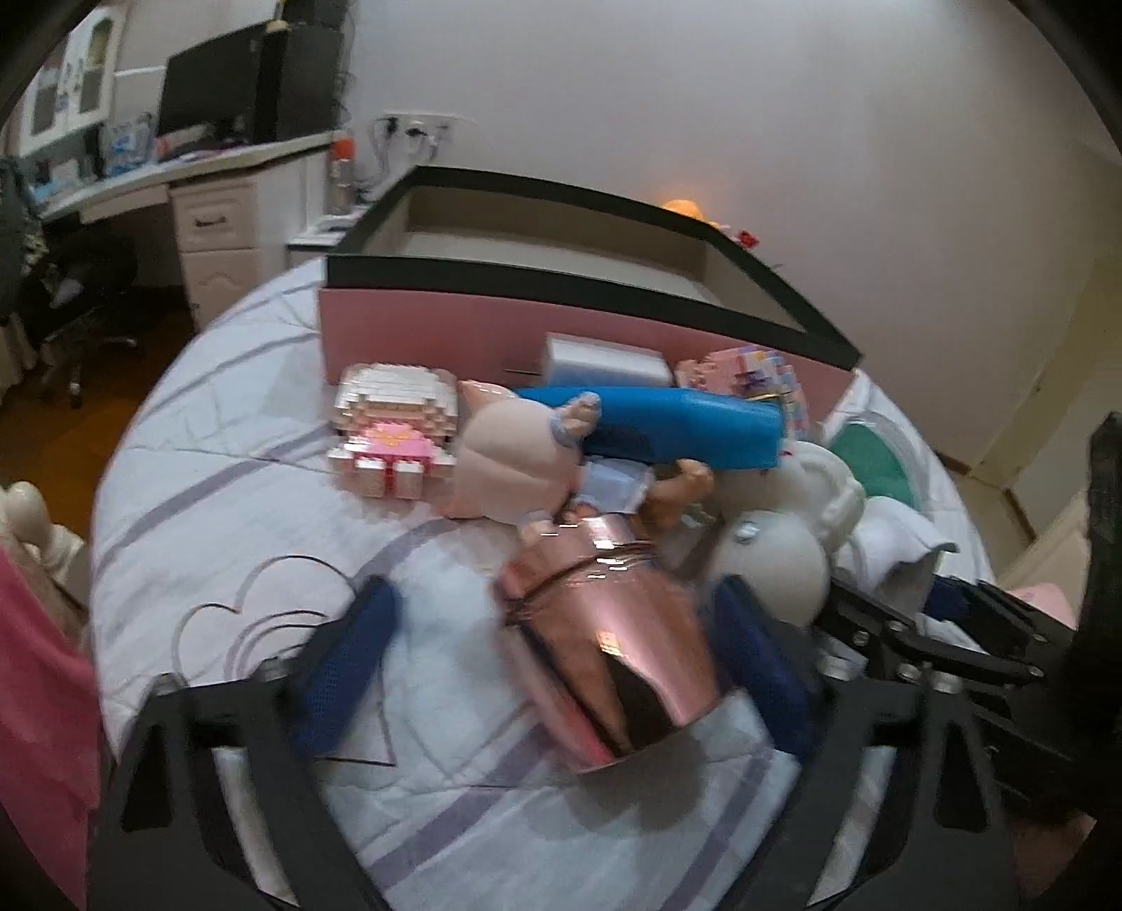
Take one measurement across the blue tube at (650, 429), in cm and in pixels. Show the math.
Actual size ~ 2.4 cm
Edge pixels: (648, 464), (653, 387)
Apparent size = sqrt((653 - 648)**2 + (464 - 387)**2) = 77 px
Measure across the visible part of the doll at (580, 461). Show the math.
Actual size ~ 7.6 cm
Edge pixels: (456, 449), (711, 474)
Apparent size = sqrt((711 - 456)**2 + (474 - 449)**2) = 256 px
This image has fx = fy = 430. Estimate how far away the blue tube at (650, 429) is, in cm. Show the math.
Distance = focal length * actual size / apparent size = 430 * 2.4 / 77 = 13.4 cm
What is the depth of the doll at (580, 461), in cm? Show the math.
Distance = focal length * actual size / apparent size = 430 * 7.6 / 256 = 12.8 cm
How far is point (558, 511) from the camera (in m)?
0.130
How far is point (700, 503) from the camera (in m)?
0.135
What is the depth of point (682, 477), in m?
0.125
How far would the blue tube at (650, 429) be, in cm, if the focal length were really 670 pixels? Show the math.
Distance = focal length * actual size / apparent size = 670 * 2.4 / 77 = 20.9 cm
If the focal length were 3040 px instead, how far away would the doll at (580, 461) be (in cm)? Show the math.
Distance = focal length * actual size / apparent size = 3040 * 7.6 / 256 = 90.2 cm
